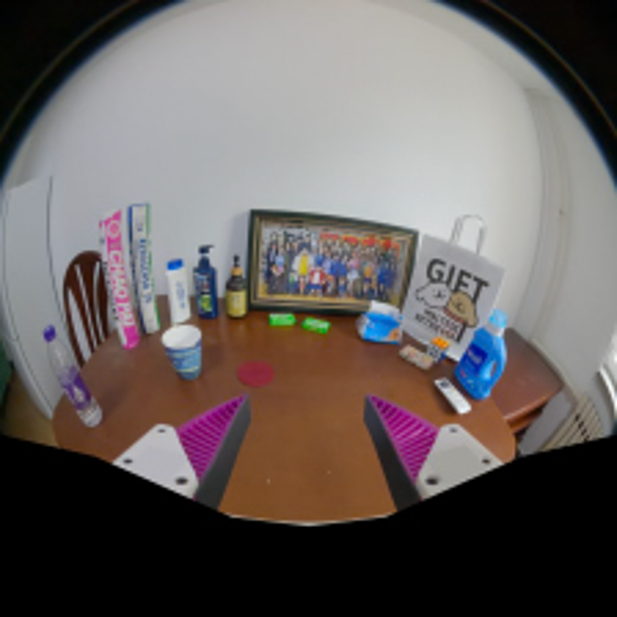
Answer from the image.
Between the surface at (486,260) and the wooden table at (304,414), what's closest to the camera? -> It's the wooden table at (304,414).
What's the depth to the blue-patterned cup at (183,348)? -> Maybe 43.7 centimeters.
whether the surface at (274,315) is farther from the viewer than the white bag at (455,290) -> Yes
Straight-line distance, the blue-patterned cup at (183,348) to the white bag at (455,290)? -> Around 74.3 centimeters, point to point.
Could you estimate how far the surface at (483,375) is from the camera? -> Maybe 50.4 centimeters.
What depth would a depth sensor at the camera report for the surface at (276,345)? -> Around 66.8 centimeters.
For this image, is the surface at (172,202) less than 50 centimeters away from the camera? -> No
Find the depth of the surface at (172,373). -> Somewhere near 50.3 centimeters.
